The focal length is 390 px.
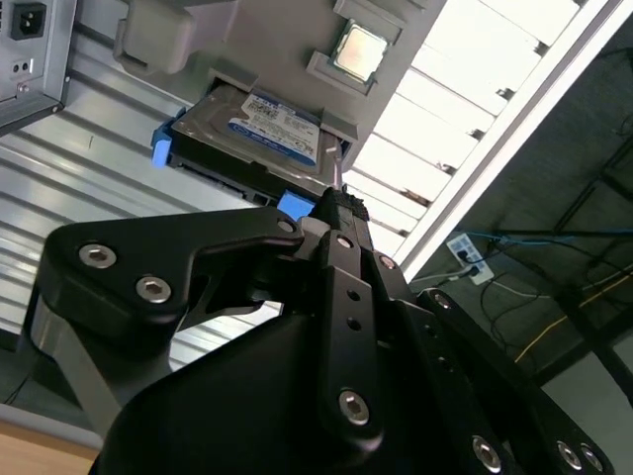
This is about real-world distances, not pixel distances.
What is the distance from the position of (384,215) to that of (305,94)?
0.478 feet

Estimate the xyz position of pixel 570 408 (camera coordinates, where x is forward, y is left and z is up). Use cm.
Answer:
(157.9, -104.1, -70.3)

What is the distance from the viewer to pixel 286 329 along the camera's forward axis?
0.084m

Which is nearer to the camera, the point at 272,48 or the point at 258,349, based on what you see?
the point at 258,349

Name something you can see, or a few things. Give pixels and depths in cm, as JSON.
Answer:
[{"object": "disk", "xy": [253, 134], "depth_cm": 24.3}]

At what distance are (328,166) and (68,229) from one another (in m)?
0.195

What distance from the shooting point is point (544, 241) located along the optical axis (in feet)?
4.024

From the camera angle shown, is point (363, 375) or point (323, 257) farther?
point (323, 257)

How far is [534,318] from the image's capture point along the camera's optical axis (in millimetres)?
1548

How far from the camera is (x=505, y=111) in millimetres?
342

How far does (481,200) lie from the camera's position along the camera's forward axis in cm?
130.3

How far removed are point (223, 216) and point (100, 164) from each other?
346mm

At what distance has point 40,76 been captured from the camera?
0.325 metres

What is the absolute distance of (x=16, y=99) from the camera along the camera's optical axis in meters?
0.309

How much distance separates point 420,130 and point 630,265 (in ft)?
4.795

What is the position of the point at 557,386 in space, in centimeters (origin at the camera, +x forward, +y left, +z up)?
(166.3, -104.0, -64.6)

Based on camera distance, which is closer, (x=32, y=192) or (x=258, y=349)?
(x=258, y=349)

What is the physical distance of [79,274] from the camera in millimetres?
67
